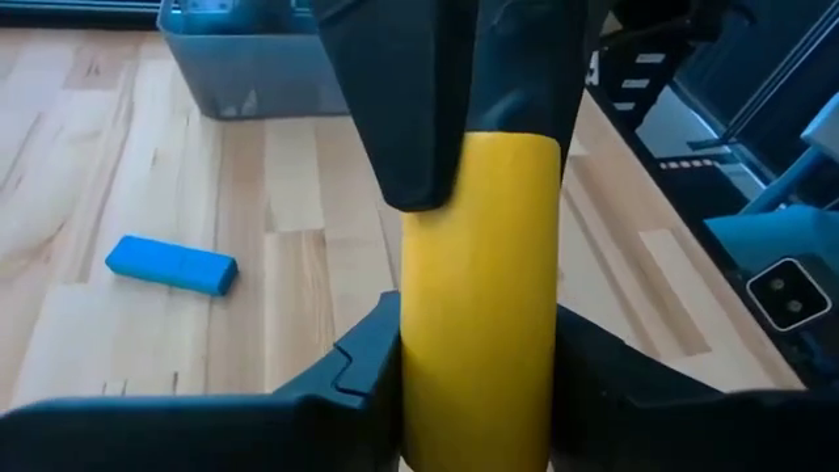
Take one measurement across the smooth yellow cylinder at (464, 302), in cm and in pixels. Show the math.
Real size ≈ 2.8 cm
Endpoints: (401, 300), (555, 305)
Size in pixels = sqrt((555 - 401)^2 + (305 - 300)^2) = 154 px
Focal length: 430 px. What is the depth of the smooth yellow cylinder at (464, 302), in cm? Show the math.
Distance = focal length * real size / size in pixels = 430 * 2.8 / 154 = 7.8 cm
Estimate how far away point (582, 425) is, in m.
0.069
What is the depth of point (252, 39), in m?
0.333
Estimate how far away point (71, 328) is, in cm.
25.3
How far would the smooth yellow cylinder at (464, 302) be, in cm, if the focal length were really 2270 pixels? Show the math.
Distance = focal length * real size / size in pixels = 2270 * 2.8 / 154 = 41.3 cm
